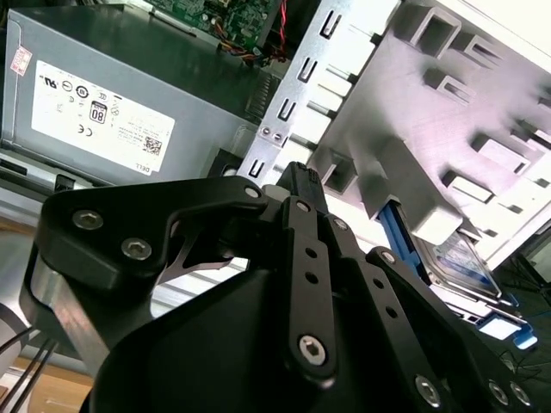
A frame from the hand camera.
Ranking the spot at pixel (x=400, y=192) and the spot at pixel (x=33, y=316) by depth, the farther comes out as the spot at pixel (x=400, y=192).
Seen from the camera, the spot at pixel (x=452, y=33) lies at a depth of 10.5 in.
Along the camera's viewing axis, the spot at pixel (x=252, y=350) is 2.6 in out.
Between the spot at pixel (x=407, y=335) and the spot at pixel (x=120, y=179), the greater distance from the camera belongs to the spot at pixel (x=120, y=179).
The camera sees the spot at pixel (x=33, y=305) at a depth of 3.2 in.
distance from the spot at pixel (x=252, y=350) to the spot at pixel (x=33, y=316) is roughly 2.3 in
